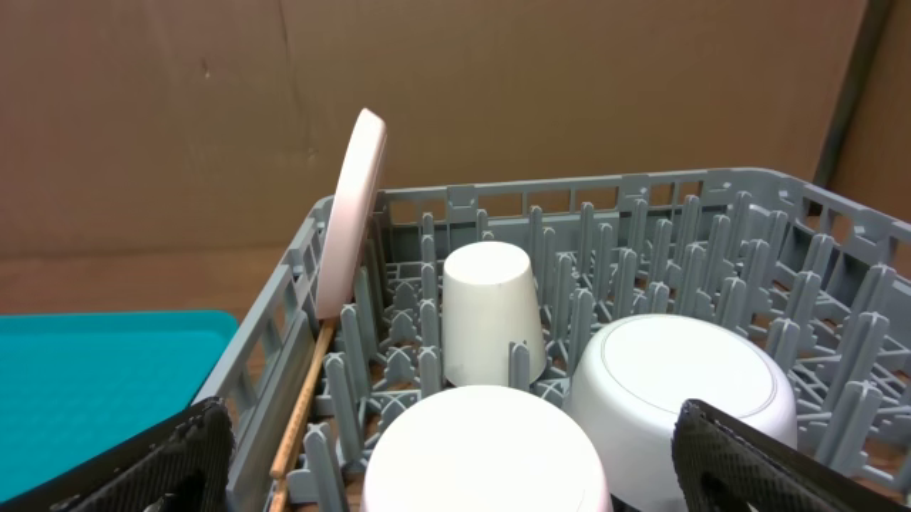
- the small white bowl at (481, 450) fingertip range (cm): 11
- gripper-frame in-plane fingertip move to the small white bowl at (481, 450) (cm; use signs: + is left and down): [-1, 8]
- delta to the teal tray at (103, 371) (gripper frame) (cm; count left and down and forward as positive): [31, 19, 25]
